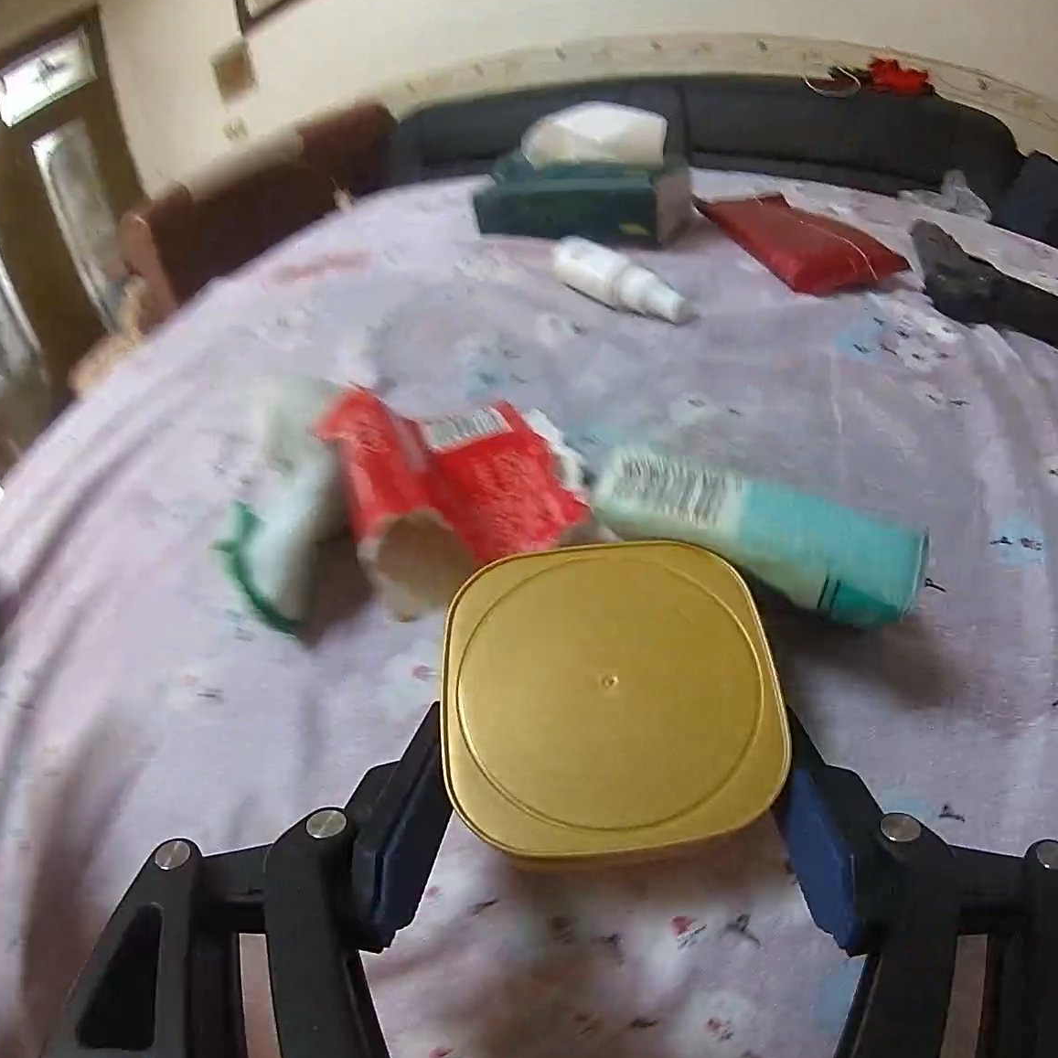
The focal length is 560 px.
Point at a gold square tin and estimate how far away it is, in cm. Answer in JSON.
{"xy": [611, 696], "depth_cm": 9.6}
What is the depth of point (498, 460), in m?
0.173
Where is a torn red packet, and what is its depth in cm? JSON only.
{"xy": [455, 486], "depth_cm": 16.1}
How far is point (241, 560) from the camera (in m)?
0.151
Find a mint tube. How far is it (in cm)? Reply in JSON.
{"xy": [757, 522], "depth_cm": 10.7}
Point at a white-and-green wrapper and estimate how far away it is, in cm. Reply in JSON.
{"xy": [291, 513], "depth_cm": 15.4}
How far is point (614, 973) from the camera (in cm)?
9.8
